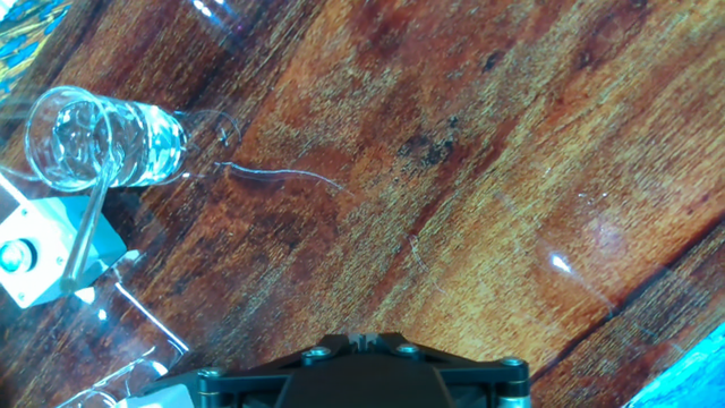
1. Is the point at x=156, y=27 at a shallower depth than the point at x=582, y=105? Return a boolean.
False
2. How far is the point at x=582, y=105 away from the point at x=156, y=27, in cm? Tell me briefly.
Roughly 38.2 centimetres in a straight line.
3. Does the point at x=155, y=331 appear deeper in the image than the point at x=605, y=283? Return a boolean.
True
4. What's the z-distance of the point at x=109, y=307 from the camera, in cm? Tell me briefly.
51.5 centimetres, roughly.
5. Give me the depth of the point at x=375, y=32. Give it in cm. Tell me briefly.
Around 43.5 centimetres.
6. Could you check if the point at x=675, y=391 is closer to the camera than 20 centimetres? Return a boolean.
False
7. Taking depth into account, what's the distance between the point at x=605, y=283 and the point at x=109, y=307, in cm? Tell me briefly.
They're about 46.3 centimetres apart.
